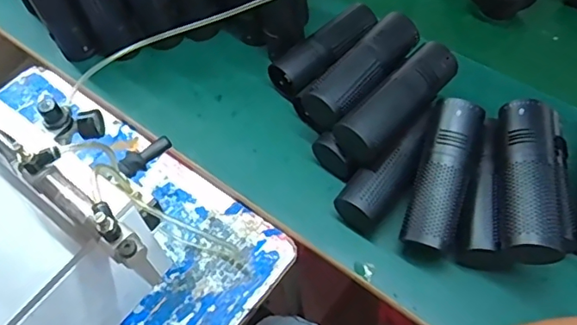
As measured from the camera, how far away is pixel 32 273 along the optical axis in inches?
17.72

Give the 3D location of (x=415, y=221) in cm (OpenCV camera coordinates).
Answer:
(13.2, 6.1, 55.1)

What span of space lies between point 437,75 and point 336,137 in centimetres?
13.3

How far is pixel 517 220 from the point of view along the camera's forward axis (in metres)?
0.505

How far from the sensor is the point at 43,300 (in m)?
0.455

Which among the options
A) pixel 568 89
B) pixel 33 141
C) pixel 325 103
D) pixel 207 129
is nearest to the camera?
pixel 33 141

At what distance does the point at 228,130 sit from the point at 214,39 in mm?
168

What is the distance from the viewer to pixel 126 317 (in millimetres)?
581

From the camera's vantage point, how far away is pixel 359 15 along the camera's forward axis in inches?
26.88

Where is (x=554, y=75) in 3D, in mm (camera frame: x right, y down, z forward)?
(391, -129, 763)

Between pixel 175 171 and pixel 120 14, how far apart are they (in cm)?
22.7

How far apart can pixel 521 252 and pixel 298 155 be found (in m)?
0.276

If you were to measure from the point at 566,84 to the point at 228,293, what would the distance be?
56.5cm

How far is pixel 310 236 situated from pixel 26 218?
0.951ft

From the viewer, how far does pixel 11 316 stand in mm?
434

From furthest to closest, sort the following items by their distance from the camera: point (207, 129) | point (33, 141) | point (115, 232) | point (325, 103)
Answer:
point (207, 129)
point (325, 103)
point (33, 141)
point (115, 232)

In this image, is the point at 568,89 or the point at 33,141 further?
the point at 568,89

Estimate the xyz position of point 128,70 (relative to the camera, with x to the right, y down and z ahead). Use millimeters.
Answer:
(-230, -134, 749)

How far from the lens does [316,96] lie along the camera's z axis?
1.899ft

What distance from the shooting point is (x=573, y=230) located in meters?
0.531

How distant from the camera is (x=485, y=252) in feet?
1.749

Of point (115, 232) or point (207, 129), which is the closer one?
point (115, 232)

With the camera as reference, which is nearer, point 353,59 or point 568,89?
point 353,59
